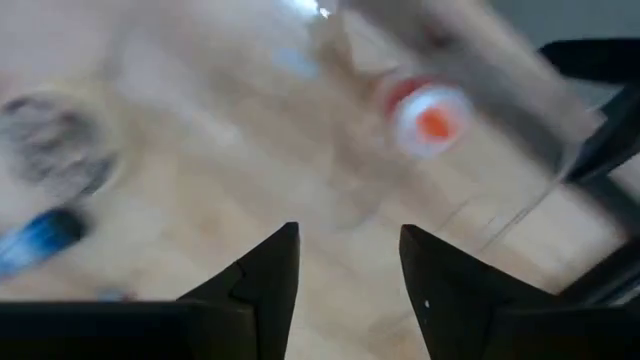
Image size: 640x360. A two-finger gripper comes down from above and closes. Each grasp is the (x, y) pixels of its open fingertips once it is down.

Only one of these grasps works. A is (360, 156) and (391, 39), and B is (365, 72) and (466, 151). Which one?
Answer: B

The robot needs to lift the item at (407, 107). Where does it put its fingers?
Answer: [[404, 168], [446, 54]]

